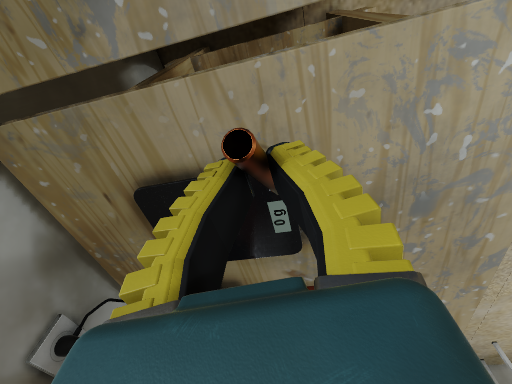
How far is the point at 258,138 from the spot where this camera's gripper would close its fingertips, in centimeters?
17.0

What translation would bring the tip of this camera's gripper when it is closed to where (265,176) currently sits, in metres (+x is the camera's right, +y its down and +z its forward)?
(0.003, 0.000, 0.002)

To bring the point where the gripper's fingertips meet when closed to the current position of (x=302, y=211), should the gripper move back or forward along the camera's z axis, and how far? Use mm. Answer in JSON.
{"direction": "back", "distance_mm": 43}

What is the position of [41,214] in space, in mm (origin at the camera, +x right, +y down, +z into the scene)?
(-419, 44, 486)

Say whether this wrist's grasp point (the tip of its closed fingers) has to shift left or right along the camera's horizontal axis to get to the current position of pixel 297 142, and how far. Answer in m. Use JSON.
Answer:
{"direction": "right", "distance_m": 0.019}

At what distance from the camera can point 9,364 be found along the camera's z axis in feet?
1.320

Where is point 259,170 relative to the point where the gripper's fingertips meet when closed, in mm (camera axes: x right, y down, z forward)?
(0, -2, -16)

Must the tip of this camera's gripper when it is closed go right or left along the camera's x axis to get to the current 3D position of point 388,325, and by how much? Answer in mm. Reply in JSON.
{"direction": "right", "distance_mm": 19}

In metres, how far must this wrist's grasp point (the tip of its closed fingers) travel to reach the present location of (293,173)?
0.037

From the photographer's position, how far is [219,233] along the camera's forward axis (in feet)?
0.358

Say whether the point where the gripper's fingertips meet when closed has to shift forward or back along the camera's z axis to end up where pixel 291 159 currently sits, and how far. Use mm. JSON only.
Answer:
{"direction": "back", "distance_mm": 26}

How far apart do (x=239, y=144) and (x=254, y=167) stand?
1.4 cm

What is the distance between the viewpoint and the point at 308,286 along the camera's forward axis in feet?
1.561

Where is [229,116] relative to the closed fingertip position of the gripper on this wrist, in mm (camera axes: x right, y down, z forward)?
(-33, -78, 147)

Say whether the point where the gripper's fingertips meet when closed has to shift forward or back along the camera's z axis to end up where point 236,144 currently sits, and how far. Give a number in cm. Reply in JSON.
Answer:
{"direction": "back", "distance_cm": 2.4}

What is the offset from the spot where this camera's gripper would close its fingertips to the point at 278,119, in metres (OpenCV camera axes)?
(0.024, -0.074, 0.145)

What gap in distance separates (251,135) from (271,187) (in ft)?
0.289

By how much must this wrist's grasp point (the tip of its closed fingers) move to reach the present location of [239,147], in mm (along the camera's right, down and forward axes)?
(-10, -13, -19)

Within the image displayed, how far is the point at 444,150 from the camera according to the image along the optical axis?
0.295 metres
